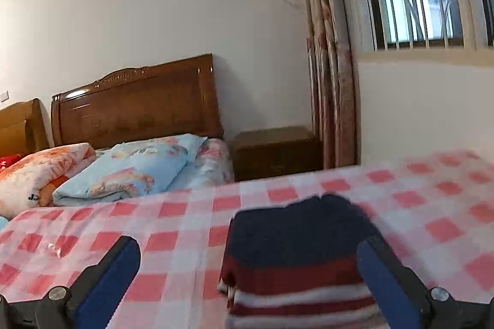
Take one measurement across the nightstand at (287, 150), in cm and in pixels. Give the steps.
True span ≈ 55.6 cm
Opposite edges: (231, 157), (322, 146)
Span in the image = √((322 - 231)² + (157 - 146)²) = 92 px
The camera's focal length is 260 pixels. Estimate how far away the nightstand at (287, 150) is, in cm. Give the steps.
Distance from the camera = focal length · true span / span in the image = 260 · 55.6 / 92 = 157.1 cm
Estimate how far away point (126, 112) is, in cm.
170.6
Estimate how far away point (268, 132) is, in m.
1.805
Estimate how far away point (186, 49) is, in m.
1.683
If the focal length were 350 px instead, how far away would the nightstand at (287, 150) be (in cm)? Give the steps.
Distance from the camera = focal length · true span / span in the image = 350 · 55.6 / 92 = 211.5 cm
